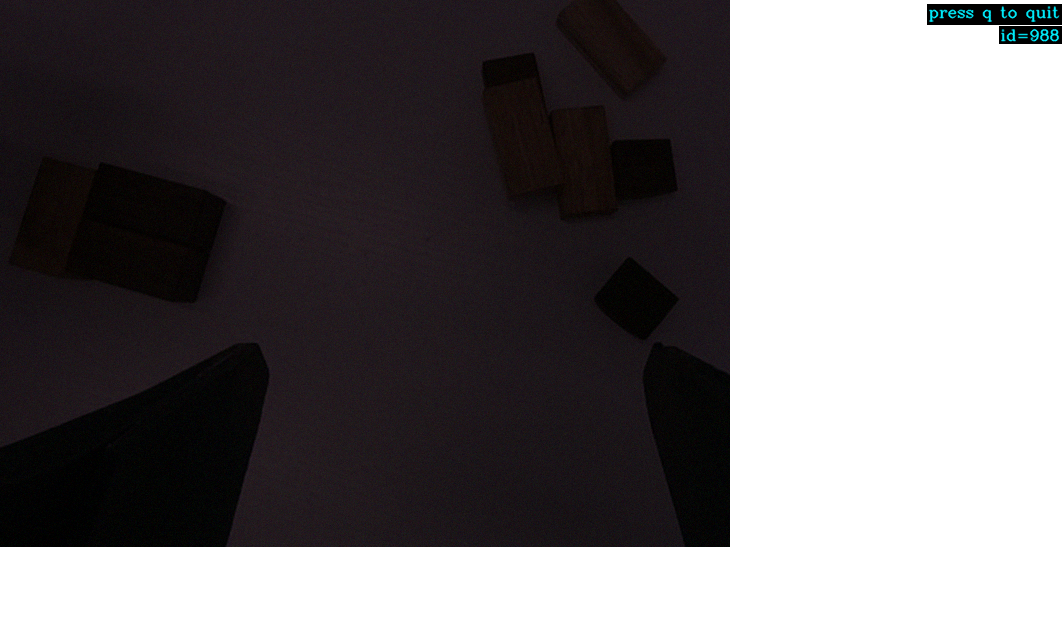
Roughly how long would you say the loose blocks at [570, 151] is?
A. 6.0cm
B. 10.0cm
A
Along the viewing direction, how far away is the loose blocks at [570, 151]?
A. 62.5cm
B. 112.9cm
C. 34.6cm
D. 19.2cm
C
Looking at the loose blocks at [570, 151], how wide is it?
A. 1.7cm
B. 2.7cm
B
